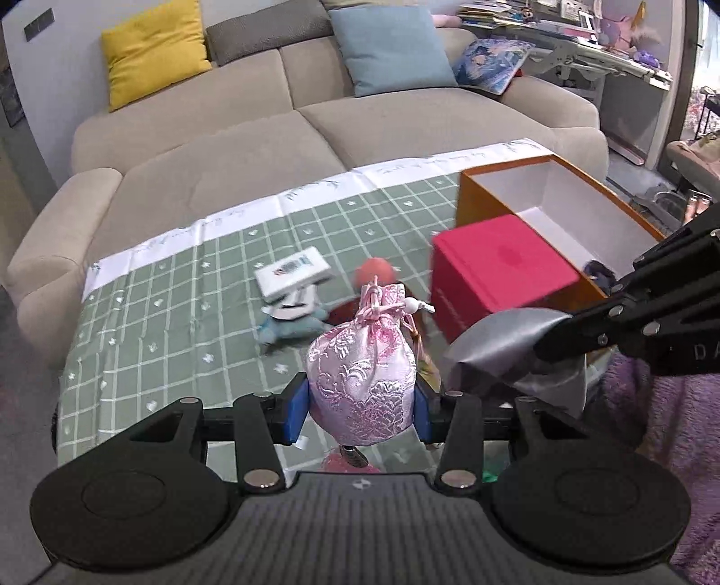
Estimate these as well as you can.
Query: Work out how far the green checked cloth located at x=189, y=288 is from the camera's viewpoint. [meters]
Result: 0.481
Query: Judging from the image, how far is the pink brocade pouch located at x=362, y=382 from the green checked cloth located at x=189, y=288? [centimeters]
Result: 44.7
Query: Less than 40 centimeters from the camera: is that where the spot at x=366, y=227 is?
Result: No.
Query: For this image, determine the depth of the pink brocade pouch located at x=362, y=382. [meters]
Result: 0.131
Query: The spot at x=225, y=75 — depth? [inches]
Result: 37.4
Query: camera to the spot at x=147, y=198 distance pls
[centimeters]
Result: 73.5
